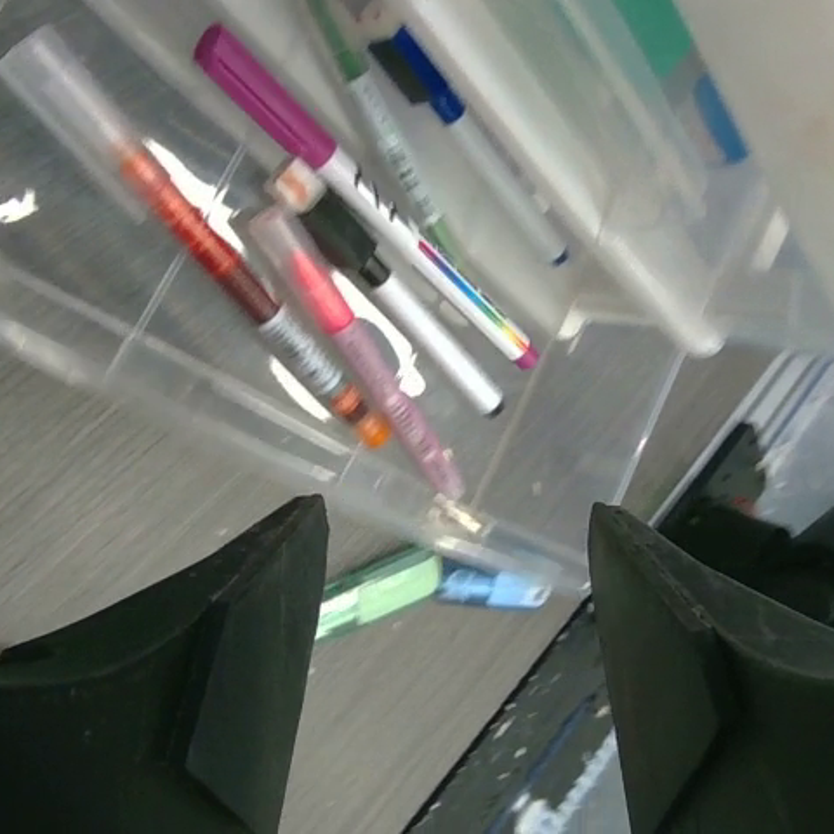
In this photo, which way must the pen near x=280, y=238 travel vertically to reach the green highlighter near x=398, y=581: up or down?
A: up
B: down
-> B
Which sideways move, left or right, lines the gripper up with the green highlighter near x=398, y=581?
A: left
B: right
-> A
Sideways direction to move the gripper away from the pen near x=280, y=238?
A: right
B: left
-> A
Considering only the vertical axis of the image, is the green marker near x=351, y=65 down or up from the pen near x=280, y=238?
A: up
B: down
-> A
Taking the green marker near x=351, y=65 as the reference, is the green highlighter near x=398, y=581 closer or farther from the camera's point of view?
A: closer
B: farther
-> B
